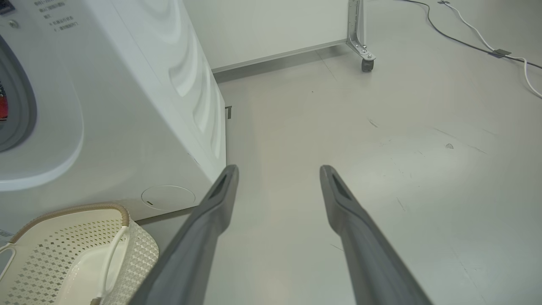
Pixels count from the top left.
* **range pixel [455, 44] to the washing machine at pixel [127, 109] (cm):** 120
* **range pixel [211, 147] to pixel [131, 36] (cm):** 28
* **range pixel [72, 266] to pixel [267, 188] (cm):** 50
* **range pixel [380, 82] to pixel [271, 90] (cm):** 41
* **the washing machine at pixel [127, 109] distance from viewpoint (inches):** 12
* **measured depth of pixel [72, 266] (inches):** 19
